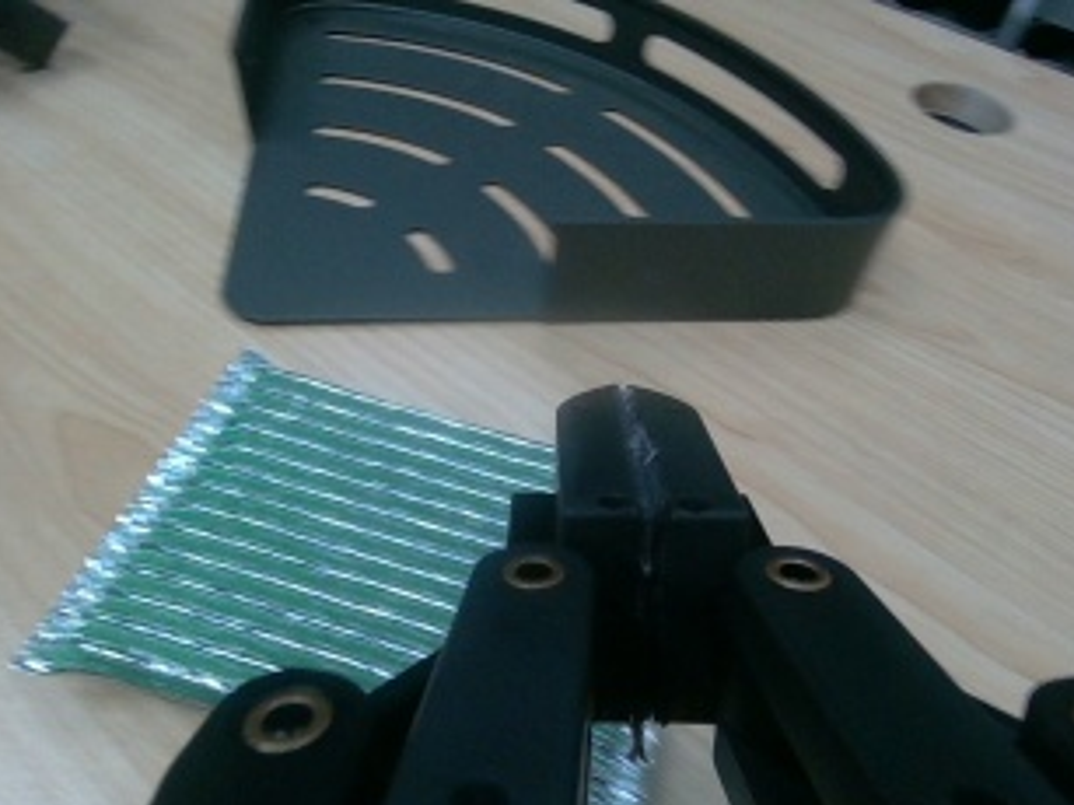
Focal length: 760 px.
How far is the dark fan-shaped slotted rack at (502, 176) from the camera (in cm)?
27.6
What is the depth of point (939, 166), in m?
0.34
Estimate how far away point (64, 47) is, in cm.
33.0
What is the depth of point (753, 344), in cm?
25.1
